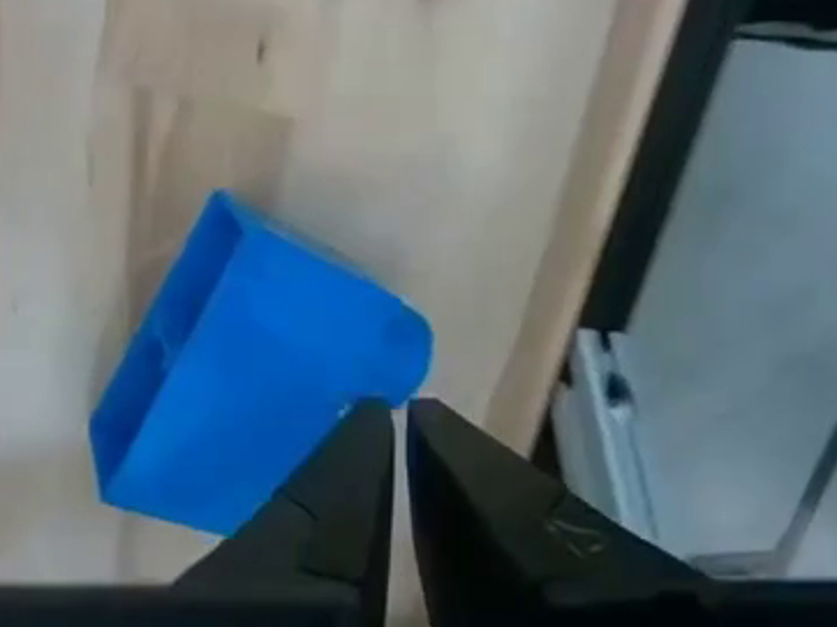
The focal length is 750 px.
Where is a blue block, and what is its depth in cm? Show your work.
Position in the image: (271, 338)
Opposite edges: (180, 522), (334, 258)
Size in the image = √((334 − 180)² + (522 − 258)²) = 306 px
Physical size ≈ 6.2 cm
Distance from the camera = focal length × physical size ÷ size in the image = 750 × 6.2 ÷ 306 = 15.2 cm
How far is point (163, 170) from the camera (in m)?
0.159
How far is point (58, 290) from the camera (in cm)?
16.0
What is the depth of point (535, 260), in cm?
20.3
